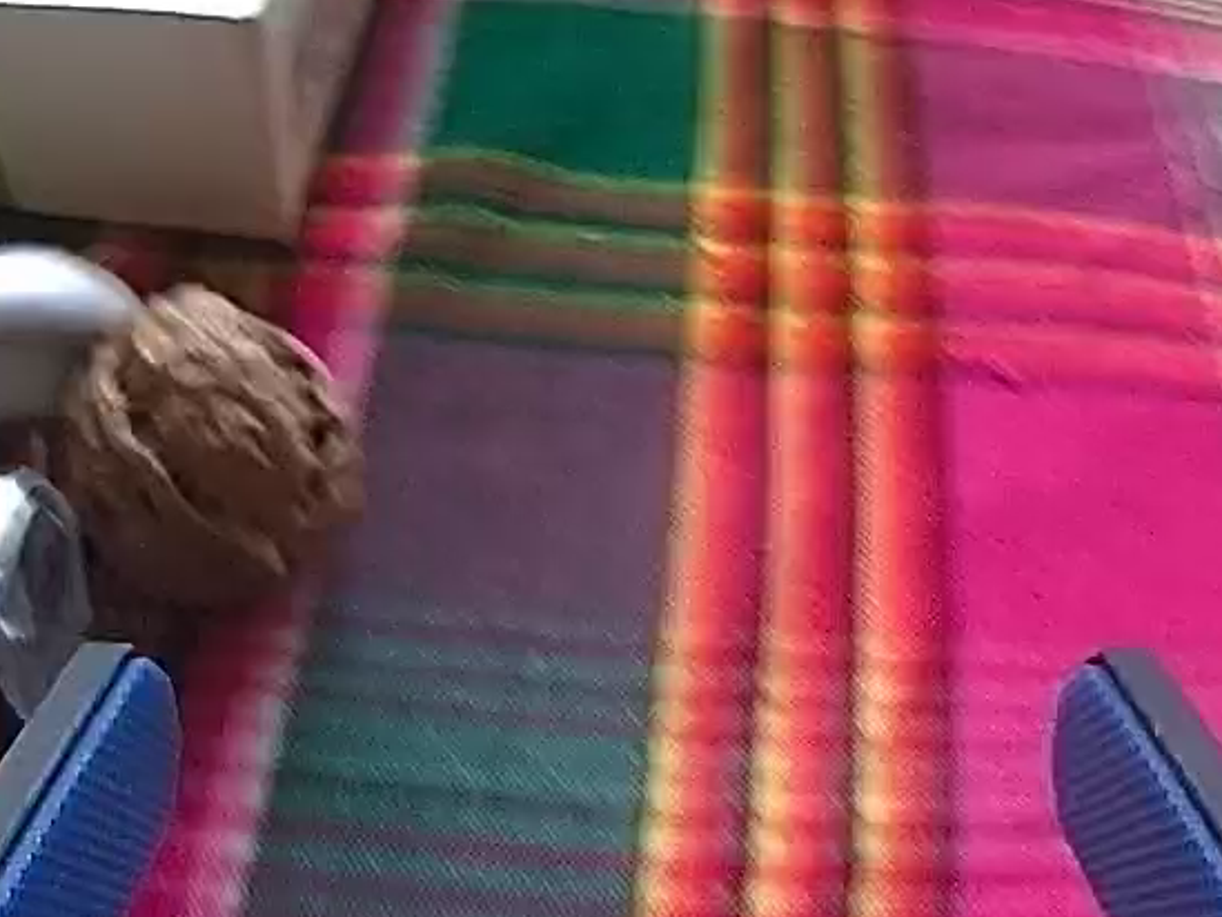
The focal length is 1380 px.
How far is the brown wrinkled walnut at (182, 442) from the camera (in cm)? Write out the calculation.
Actual span: about 2.9 cm
Endpoints: (93, 353), (301, 561)
Span in the image = sqrt((301 - 93)^2 + (561 - 353)^2) = 294 px
Distance from the camera = focal length * actual span / span in the image = 1380 * 2.9 / 294 = 13.6 cm
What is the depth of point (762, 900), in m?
0.12
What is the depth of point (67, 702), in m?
0.10
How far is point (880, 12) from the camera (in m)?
0.20
